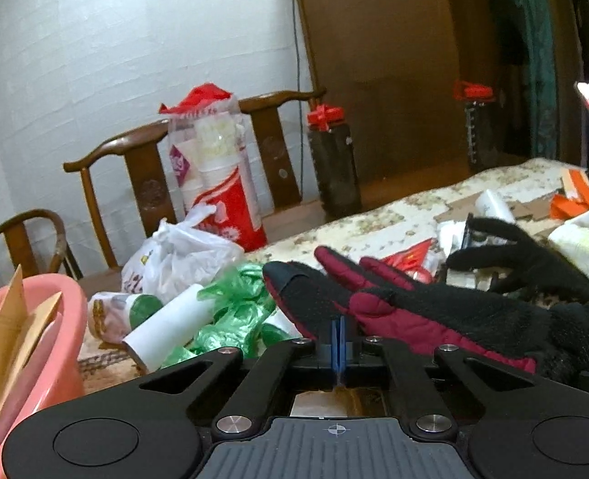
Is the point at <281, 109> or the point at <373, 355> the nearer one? point at <373, 355>
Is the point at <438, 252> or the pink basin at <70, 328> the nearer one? pink basin at <70, 328>
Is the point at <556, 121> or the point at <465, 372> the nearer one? point at <465, 372>
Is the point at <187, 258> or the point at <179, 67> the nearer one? point at <187, 258>
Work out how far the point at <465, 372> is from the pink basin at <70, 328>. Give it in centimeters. 22.6
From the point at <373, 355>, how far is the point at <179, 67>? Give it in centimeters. 137.5
